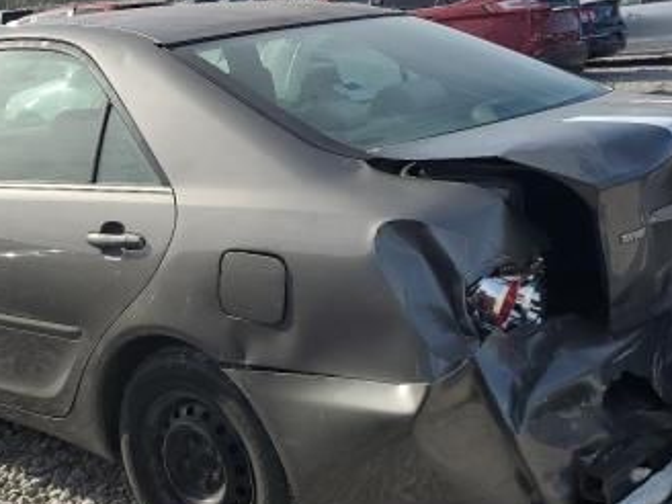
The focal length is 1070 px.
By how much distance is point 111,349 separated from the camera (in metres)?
3.15

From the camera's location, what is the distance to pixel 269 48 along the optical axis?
3.47 m

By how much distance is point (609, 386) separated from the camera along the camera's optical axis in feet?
9.01

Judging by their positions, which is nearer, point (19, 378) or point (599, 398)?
point (599, 398)

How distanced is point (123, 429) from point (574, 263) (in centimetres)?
143

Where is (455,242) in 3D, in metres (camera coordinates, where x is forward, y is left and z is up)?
(2.59, -0.28, 0.02)

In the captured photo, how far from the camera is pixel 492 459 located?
2554 millimetres

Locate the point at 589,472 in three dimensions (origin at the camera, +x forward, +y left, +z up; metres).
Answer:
(2.61, -0.60, -0.53)

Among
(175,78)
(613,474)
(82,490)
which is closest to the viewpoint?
(613,474)

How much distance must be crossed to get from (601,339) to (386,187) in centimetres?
65

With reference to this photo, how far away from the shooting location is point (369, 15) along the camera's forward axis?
13.4 feet

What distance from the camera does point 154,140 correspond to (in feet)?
10.3

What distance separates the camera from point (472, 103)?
3.46m

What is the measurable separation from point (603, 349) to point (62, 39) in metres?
2.00

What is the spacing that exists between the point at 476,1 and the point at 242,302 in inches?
453

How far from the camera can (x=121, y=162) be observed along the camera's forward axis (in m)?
3.22

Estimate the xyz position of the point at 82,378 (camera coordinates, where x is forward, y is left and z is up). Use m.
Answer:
(3.26, 0.79, -0.39)

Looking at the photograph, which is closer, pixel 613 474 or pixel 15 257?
pixel 613 474

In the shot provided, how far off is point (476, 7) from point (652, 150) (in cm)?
1118

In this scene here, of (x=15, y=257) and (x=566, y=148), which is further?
(x=15, y=257)

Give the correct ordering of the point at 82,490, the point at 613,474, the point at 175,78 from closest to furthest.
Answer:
the point at 613,474
the point at 175,78
the point at 82,490

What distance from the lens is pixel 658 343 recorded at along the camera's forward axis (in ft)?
9.52

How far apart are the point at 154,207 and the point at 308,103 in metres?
0.55
